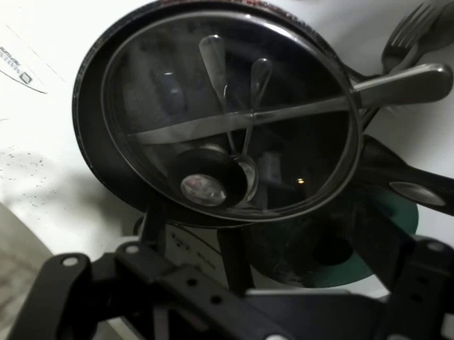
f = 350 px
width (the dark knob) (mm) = 49
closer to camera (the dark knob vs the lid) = dark knob
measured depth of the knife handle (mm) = 197
